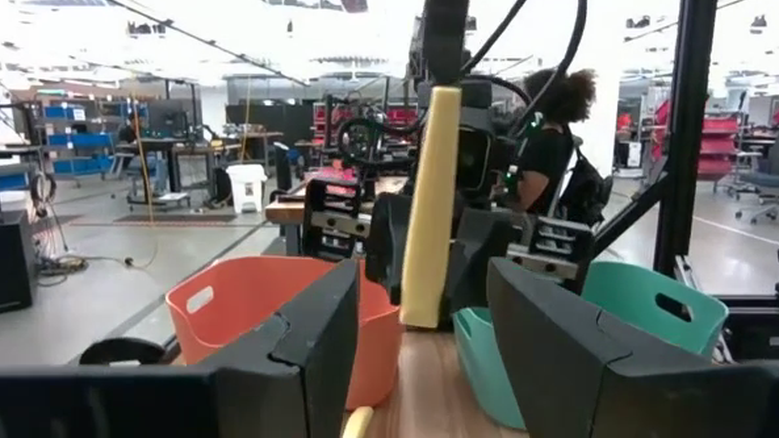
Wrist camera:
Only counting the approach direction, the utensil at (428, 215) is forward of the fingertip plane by 3.3 inches.
